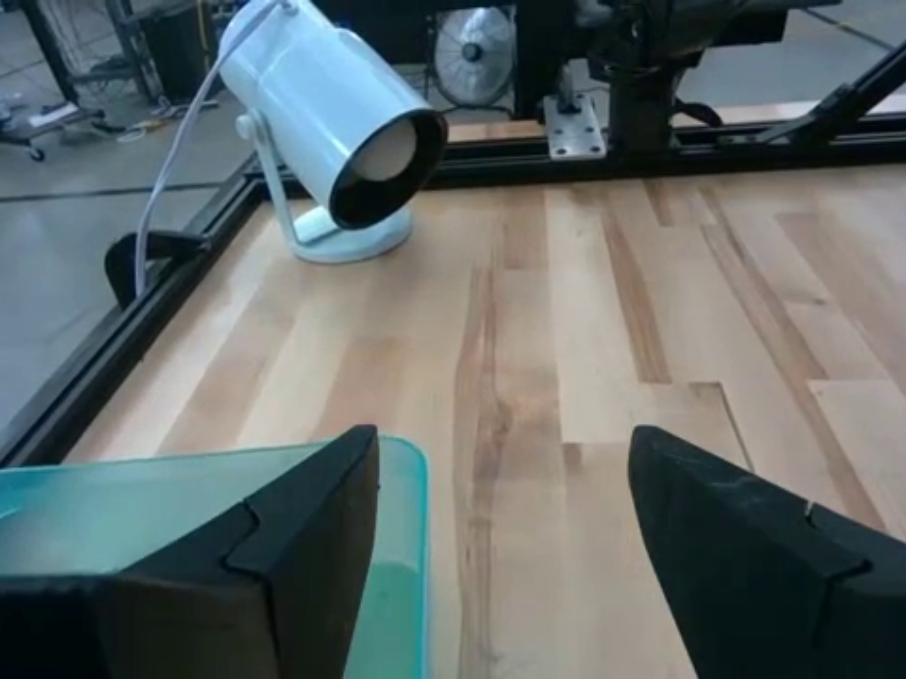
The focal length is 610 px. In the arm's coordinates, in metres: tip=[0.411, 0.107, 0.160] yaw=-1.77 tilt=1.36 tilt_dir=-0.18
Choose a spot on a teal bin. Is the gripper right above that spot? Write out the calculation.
Teal bin: at (70, 519)
Going straight down, the gripper lands: below the picture
Offset right in the picture ≈ -0.217 m
Offset up in the picture ≈ 0.126 m
Picture right, in the arm's axes = (cos(yaw), sin(yaw)) = (cos(-1.77), sin(-1.77)) = (-0.198, -0.980)
Picture up, in the arm's axes = (-sin(yaw), cos(yaw)) = (0.980, -0.198)
Move = offset right × picture right + offset up × picture up = -0.217 × (-0.198, -0.980) + 0.126 × (0.980, -0.198) = (0.166, 0.188) m
Goal = tip + move = (0.411, 0.107) + (0.166, 0.188) = (0.577, 0.295) m
Distance to move = √(0.166² + 0.188²) = 0.251 m
Lined up (within 0.02 m)? 0.251 ≥ 0.02, so no
